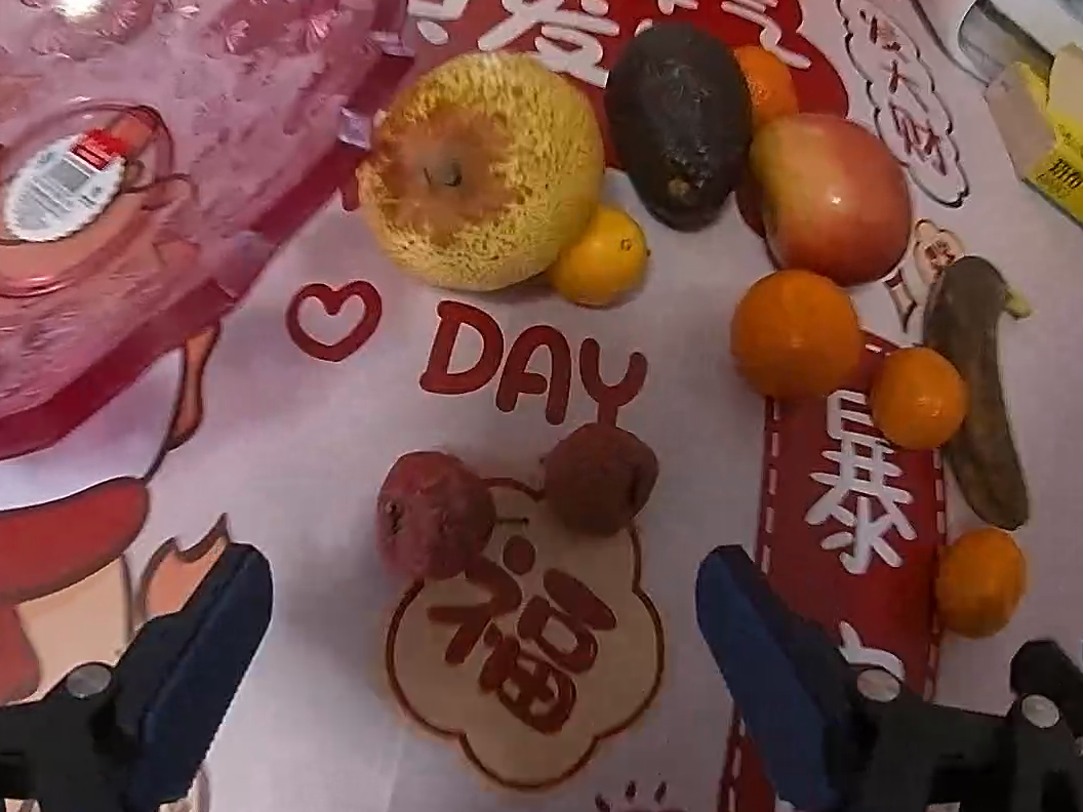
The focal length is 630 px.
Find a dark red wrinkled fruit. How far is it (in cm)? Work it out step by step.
Pixel: (437, 514)
Edges: (436, 451), (436, 578)
Size in the image = 578 - 451 = 127 px
True size ≈ 3.3 cm
Depth = focal length * true size / size in the image = 630 * 3.3 / 127 = 16.4 cm
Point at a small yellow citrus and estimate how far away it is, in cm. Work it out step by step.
Pixel: (602, 264)
Edges: (572, 301), (636, 222)
Size in the image = sqrt((636 - 572)^2 + (301 - 222)^2) = 102 px
True size ≈ 3.2 cm
Depth = focal length * true size / size in the image = 630 * 3.2 / 102 = 19.8 cm
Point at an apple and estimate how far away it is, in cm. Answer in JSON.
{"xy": [830, 194], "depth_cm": 17.9}
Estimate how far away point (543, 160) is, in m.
0.15
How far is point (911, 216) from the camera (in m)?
0.18
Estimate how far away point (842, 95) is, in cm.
28.8
